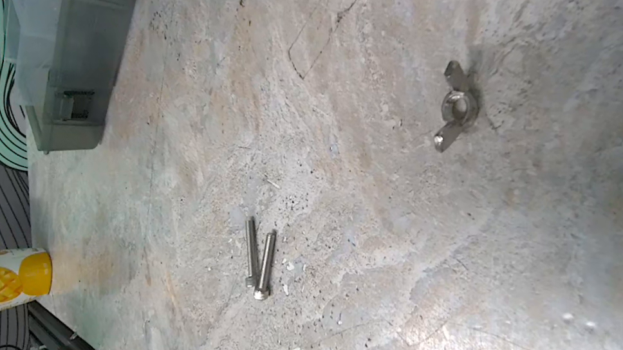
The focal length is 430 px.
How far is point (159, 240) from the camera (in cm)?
34.2
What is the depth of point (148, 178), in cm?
35.2
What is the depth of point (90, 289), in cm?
47.5
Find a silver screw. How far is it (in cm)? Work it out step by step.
Position in the image: (270, 240)
Edge pixels: (260, 299), (276, 232)
Size in pixels = √((276 - 260)² + (299 - 232)²) = 69 px
Real size ≈ 3.6 cm
Depth = focal length · real size / size in pixels = 430 · 3.6 / 69 = 22.4 cm
